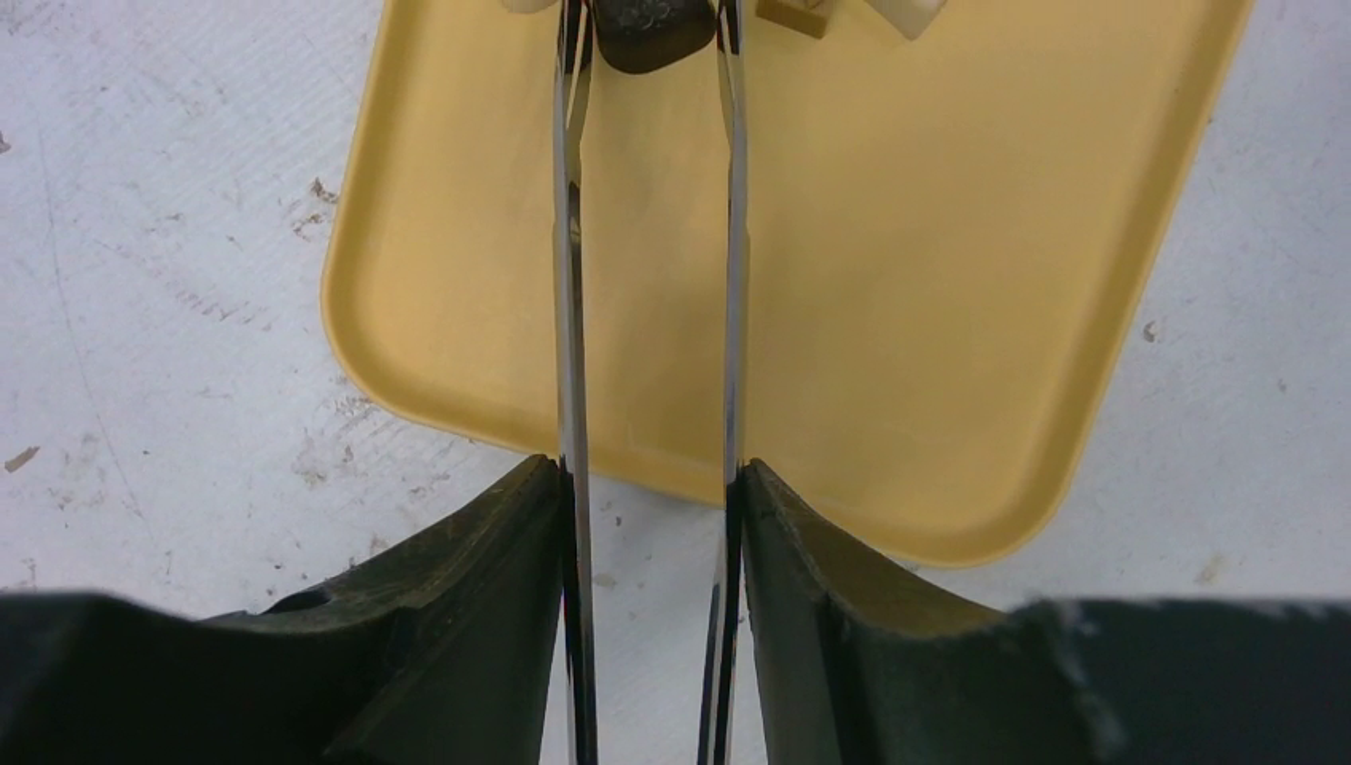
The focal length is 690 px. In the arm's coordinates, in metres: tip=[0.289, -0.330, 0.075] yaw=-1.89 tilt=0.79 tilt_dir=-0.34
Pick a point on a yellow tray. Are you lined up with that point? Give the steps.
Yellow tray: at (972, 152)
Spot straight below the gripper: (651, 427)
Gap right in the picture ≈ 0.092 m
Gap up in the picture ≈ 0.081 m
Picture right, in the arm's axes = (cos(yaw), sin(yaw)) = (cos(-1.89), sin(-1.89)) = (-0.314, -0.949)
Picture up, in the arm's axes = (-sin(yaw), cos(yaw)) = (0.949, -0.314)
Move = gap right × picture right + gap up × picture up = 0.092 × (-0.314, -0.949) + 0.081 × (0.949, -0.314) = (0.048, -0.113) m
Goal = tip + move = (0.289, -0.330) + (0.048, -0.113) = (0.337, -0.443) m
Distance to move = √(0.048² + (-0.113)²) = 0.123 m
Lined up (within 0.02 m)? 0.123 ≥ 0.02, so no
